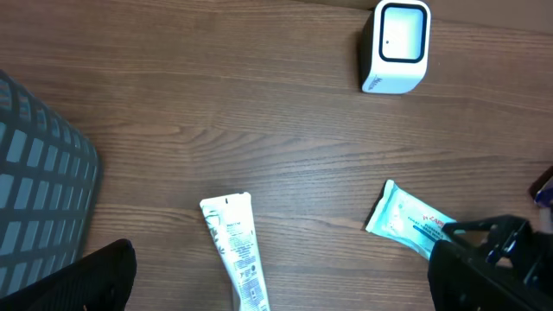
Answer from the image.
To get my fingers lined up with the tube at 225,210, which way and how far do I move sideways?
71 millimetres to the left
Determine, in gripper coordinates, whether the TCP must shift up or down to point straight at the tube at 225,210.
Down
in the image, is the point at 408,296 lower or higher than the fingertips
Lower
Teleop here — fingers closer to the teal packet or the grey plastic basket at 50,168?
The grey plastic basket
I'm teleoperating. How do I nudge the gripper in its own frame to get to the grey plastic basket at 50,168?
218 millimetres to the left, 55 millimetres down, 163 millimetres forward
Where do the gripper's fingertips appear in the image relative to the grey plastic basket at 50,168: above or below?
Below
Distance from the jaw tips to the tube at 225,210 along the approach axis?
240 millimetres
